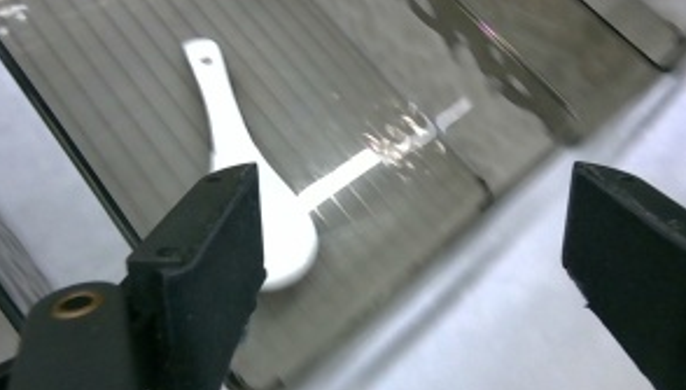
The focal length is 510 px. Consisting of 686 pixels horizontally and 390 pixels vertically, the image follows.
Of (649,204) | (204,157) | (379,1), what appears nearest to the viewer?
(649,204)

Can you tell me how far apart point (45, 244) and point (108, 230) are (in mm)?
23

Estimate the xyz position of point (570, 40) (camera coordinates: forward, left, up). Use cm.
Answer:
(30.7, -14.5, 9.8)

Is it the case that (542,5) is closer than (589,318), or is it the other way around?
(589,318)

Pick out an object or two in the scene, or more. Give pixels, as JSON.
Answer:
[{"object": "white spoon", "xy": [241, 155]}]

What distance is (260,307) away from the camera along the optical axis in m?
0.214

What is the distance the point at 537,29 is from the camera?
0.306 metres

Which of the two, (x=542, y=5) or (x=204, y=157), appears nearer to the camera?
(x=204, y=157)

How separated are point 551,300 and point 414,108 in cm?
11.8

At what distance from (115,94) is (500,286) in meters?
0.202

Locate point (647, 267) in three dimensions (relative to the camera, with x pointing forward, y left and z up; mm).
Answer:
(77, -47, -11)

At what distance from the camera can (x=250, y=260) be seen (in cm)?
9.4

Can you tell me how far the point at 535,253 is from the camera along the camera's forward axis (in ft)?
0.810

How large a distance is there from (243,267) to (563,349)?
0.633ft

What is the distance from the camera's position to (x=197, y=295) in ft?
0.233

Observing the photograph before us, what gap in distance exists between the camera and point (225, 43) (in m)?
0.261

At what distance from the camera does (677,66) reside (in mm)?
316

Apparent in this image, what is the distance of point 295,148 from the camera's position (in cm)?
24.5
